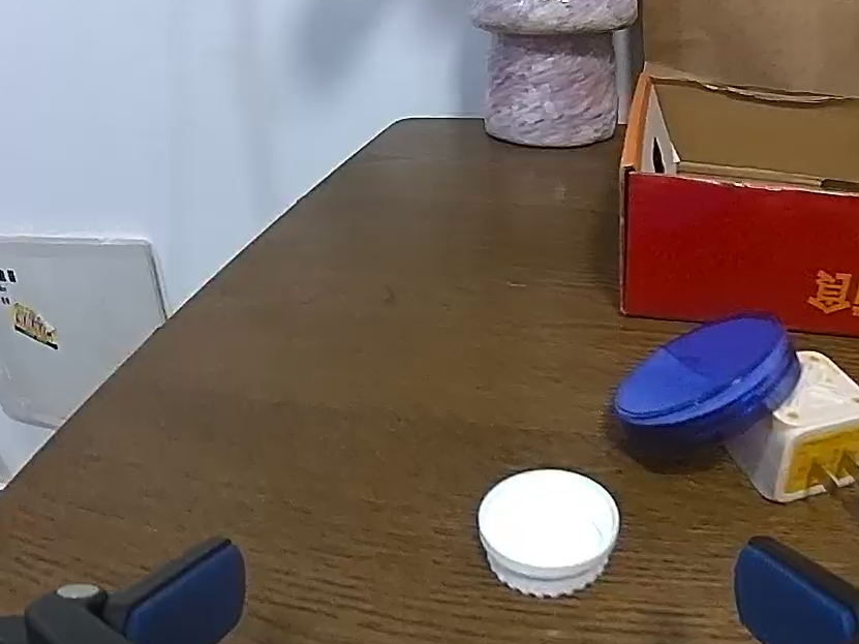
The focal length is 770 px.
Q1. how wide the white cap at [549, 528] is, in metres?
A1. 0.040 metres

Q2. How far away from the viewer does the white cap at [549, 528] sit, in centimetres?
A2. 21.7 centimetres

